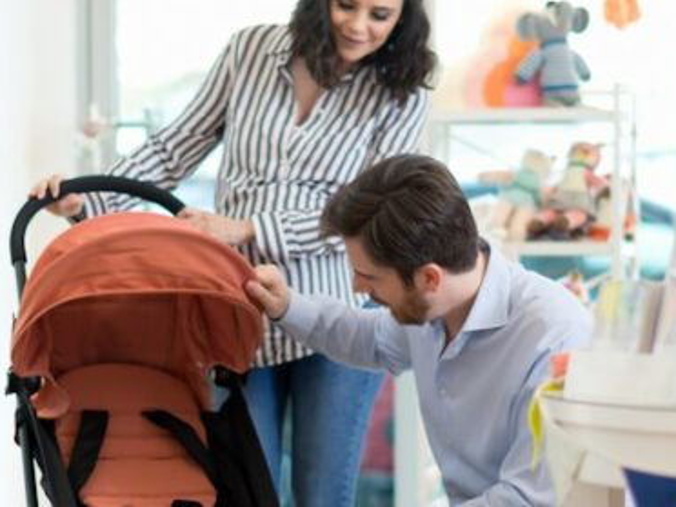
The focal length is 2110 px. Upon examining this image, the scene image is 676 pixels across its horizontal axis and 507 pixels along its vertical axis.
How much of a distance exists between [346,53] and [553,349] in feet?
2.43

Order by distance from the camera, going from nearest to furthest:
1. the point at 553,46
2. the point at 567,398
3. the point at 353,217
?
the point at 567,398, the point at 353,217, the point at 553,46

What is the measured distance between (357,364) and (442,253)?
16.9 inches

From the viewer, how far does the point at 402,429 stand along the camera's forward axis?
16.4 ft

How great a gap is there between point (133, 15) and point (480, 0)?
0.87 m

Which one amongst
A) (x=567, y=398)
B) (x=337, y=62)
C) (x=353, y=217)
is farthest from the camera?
(x=337, y=62)

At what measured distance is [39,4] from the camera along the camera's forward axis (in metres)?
5.15

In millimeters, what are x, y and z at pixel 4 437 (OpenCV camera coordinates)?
(-779, 429, 4922)

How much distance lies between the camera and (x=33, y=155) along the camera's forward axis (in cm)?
513

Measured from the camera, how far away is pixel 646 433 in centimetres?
214

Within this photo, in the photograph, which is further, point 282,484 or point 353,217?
point 282,484

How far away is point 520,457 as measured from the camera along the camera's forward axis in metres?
3.01

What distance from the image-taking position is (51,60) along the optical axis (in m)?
5.16

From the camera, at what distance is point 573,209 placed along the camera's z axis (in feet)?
15.6

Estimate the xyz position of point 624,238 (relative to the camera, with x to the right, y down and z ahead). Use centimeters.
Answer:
(65, -3, 478)

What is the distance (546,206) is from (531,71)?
32 cm

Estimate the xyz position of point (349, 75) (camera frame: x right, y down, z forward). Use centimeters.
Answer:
(2, -30, 361)

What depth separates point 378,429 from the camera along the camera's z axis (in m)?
5.06

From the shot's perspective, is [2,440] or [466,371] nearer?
[466,371]

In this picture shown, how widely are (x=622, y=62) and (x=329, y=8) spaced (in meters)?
1.56

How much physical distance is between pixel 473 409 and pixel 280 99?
806 millimetres

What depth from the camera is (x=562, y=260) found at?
16.2 ft

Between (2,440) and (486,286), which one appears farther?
(2,440)
